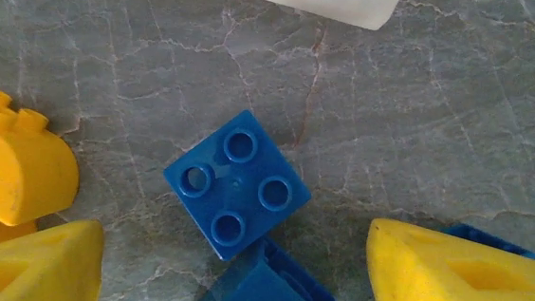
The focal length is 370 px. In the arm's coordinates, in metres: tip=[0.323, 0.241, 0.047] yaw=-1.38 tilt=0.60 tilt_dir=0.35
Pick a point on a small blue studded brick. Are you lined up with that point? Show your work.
Small blue studded brick: at (235, 196)
Spot straight below the gripper: (240, 230)
Offset right in the picture ~ -0.001 m
Offset up in the picture ~ 0.009 m
Picture right, in the arm's axes = (cos(yaw), sin(yaw)) = (cos(-1.38), sin(-1.38)) = (0.190, -0.982)
Picture up, in the arm's axes = (-sin(yaw), cos(yaw)) = (0.982, 0.190)
Move = offset right * picture right + offset up * picture up = -0.001 * (0.190, -0.982) + 0.009 * (0.982, 0.190) = (0.009, 0.003) m
Goal = tip + move = (0.323, 0.241) + (0.009, 0.003) = (0.332, 0.244) m
Length of the move = sqrt(0.009**2 + 0.003**2) = 0.009 m
Lined up (within 0.02 m)? 0.009 < 0.02, so yes
